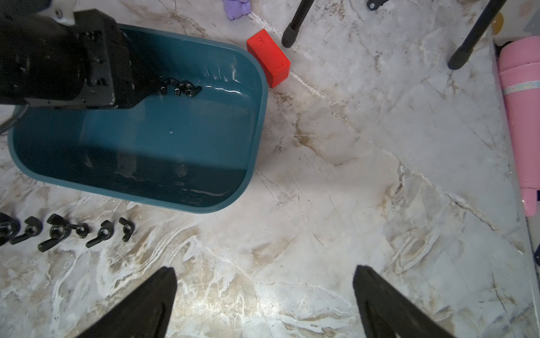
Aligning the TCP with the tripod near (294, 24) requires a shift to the right.
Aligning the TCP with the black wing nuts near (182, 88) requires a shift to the left.
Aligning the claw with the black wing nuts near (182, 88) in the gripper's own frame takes 11.4 centimetres to the left and 6.3 centimetres up.
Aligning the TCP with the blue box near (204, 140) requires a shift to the left.
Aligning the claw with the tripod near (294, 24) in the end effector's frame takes 3.4 centimetres to the right and 13.2 centimetres up.
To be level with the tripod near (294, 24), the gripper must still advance 22.6 centimetres.
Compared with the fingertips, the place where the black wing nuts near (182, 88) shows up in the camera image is higher.
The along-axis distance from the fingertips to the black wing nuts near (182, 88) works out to 20.6 centimetres.
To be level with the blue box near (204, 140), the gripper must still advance 17.2 centimetres.
